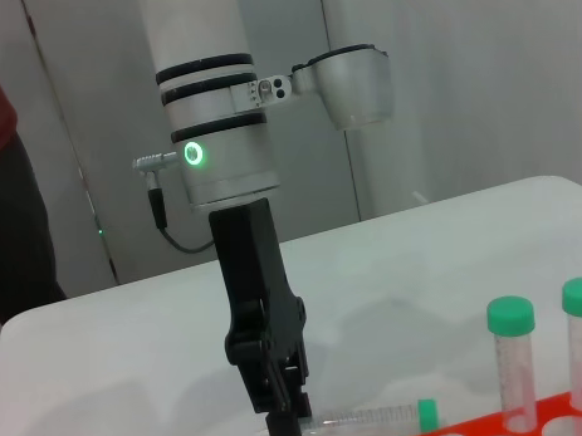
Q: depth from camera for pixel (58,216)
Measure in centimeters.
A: around 158.9cm
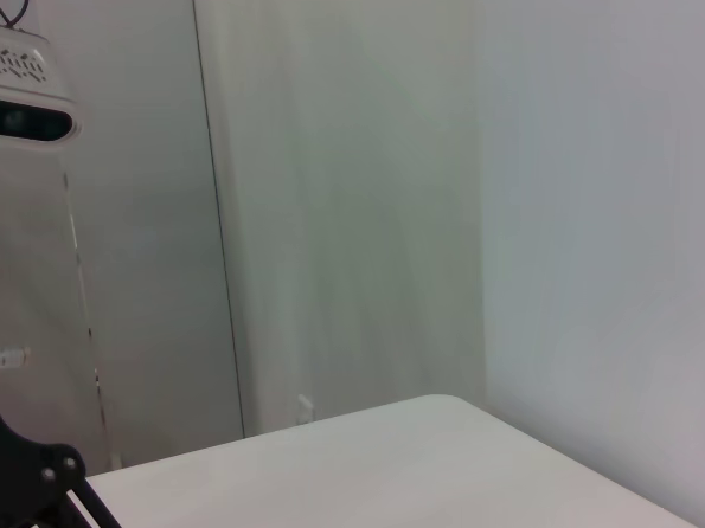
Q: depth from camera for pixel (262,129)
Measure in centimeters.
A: around 114.1cm
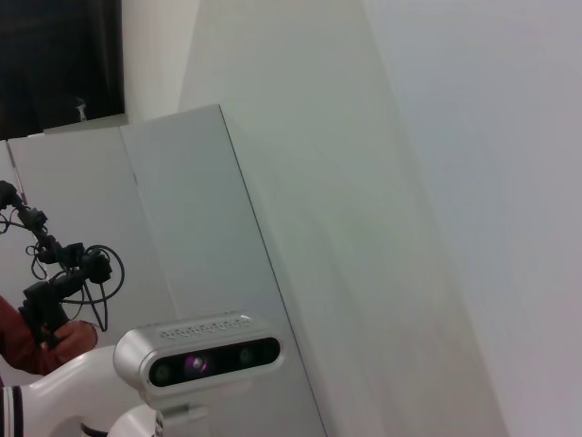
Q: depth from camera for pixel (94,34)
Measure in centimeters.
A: around 369.3cm
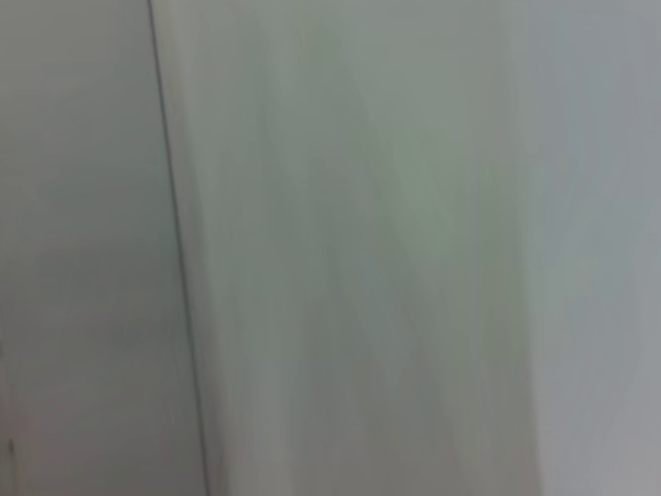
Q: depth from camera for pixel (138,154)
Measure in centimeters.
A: around 137.9cm
